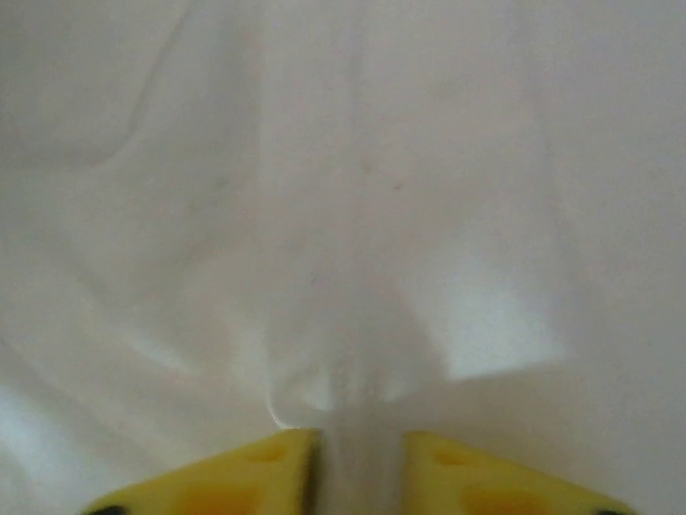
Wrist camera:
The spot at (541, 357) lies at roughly 101 millimetres from the camera.
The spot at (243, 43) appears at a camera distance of 117 millimetres.
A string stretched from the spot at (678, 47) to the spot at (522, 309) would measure 66 millimetres.
